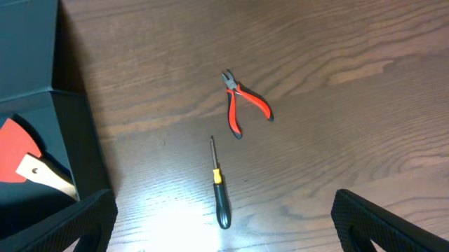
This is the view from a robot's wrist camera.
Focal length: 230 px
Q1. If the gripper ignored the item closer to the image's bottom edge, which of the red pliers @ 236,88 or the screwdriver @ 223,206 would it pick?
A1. the red pliers

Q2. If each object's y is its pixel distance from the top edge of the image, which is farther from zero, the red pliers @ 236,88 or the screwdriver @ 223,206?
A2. the screwdriver

